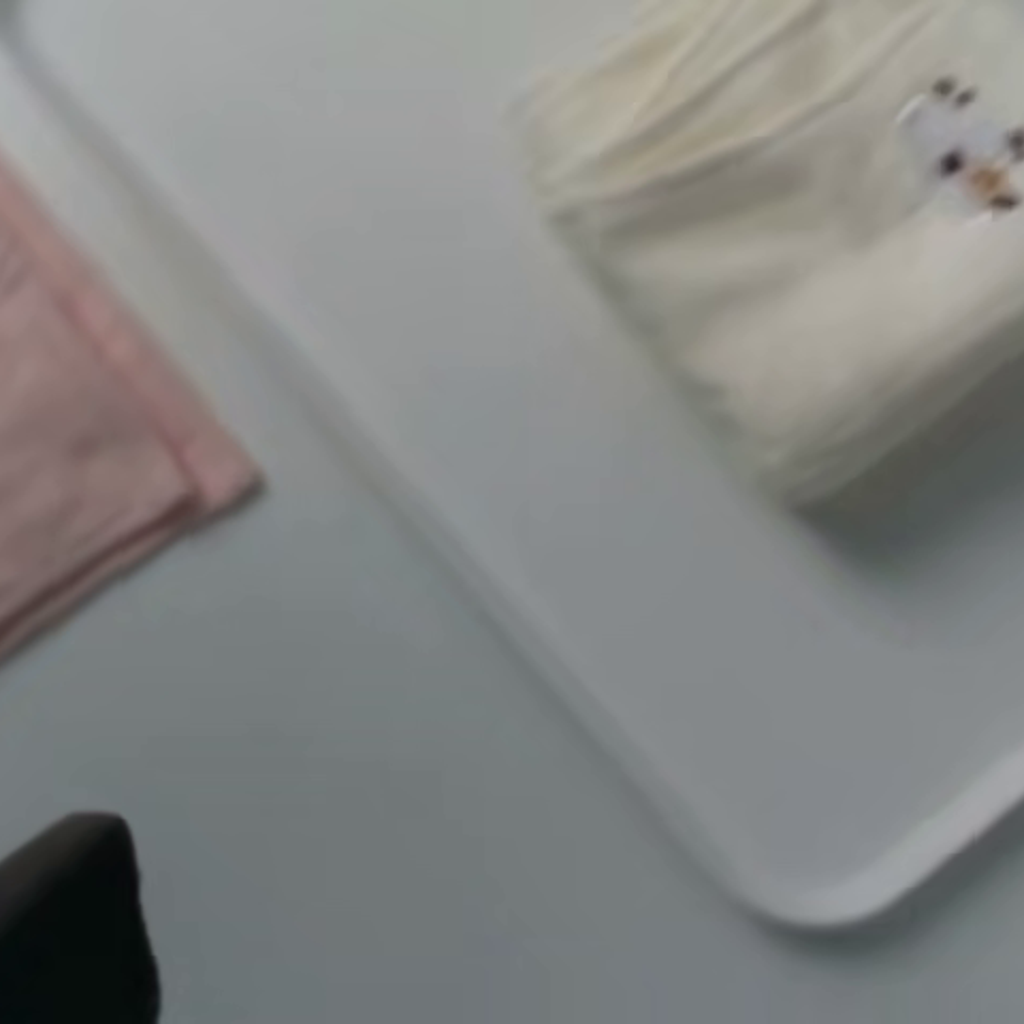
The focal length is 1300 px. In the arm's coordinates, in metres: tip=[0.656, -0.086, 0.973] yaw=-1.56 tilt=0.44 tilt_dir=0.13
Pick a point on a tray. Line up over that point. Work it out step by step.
Tray: at (835, 698)
Going straight down, the gripper lands at: (626, 657)
Offset right in the image ≈ 0.060 m
Offset up in the image ≈ -0.012 m
Image right, in the arm's axes = (cos(yaw), sin(yaw)) = (cos(-1.56), sin(-1.56)) = (0.011, -1.000)
Image up, in the arm's axes = (-sin(yaw), cos(yaw)) = (1.000, 0.011)
Move = offset right × image right + offset up × image up = 0.060 × (0.011, -1.000) + (-0.012) × (1.000, 0.011) = (-0.011, -0.060) m
New position = tip + move = (0.656, -0.086) + (-0.011, -0.060) = (0.645, -0.146) m
Distance to move = √((-0.011)² + (-0.060)²) = 0.061 m
Lined up before moving (within 0.02 m)? 0.061 ≥ 0.02, so no
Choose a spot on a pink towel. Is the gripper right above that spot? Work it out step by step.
Pink towel: at (71, 453)
Going straight down, the gripper lands at: (626, 657)
Offset right in the image ≈ -0.154 m
Offset up in the image ≈ 0.056 m
Image right, in the arm's axes = (cos(yaw), sin(yaw)) = (cos(-1.56), sin(-1.56)) = (0.011, -1.000)
Image up, in the arm's axes = (-sin(yaw), cos(yaw)) = (1.000, 0.011)
Move = offset right × image right + offset up × image up = -0.154 × (0.011, -1.000) + 0.056 × (1.000, 0.011) = (0.054, 0.155) m
New position = tip + move = (0.656, -0.086) + (0.054, 0.155) = (0.710, 0.069) m
Distance to move = √(0.054² + 0.155²) = 0.164 m
Lined up (within 0.02 m)? 0.164 ≥ 0.02, so no
